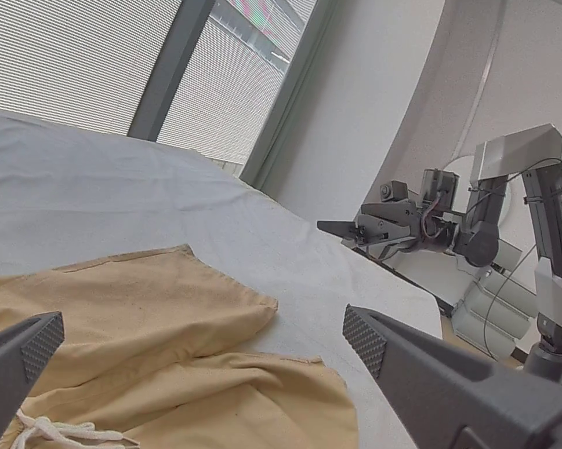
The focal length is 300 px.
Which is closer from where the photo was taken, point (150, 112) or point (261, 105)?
point (150, 112)

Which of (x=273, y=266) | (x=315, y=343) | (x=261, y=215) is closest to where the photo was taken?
(x=315, y=343)

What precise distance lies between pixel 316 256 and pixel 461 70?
2.53m

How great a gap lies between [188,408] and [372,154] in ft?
6.64

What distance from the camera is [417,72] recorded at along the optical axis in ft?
6.23

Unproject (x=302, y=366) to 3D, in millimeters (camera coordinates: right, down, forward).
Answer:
(36, 198, 421)

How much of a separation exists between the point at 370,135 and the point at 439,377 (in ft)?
7.15

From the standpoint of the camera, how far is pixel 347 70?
2.06 meters

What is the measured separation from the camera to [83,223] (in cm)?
47.4

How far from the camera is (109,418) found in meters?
0.23

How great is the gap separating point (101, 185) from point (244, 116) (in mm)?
1543

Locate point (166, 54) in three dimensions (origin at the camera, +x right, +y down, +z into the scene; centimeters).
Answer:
(-55.0, -85.6, 127.0)

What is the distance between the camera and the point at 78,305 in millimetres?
297

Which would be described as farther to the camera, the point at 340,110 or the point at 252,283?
the point at 340,110

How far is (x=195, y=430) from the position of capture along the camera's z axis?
282 mm

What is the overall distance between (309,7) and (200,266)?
235.0 centimetres

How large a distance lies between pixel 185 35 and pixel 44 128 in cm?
84.7

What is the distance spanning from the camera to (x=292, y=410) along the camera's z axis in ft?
1.24

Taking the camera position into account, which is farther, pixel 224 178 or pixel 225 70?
pixel 225 70

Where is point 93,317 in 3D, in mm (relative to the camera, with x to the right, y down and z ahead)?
(-206, 116, 299)

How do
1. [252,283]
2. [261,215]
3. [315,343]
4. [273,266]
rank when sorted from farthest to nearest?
[261,215] → [273,266] → [252,283] → [315,343]

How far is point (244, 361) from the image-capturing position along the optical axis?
1.285 ft

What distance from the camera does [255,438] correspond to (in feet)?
1.01
